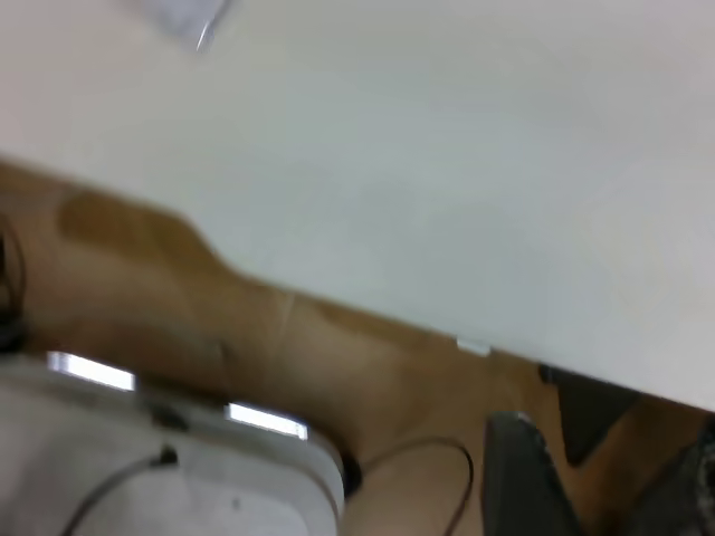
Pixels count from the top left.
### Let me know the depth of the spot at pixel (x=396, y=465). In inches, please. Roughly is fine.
Close to 47 in.

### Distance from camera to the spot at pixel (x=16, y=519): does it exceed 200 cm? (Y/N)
N

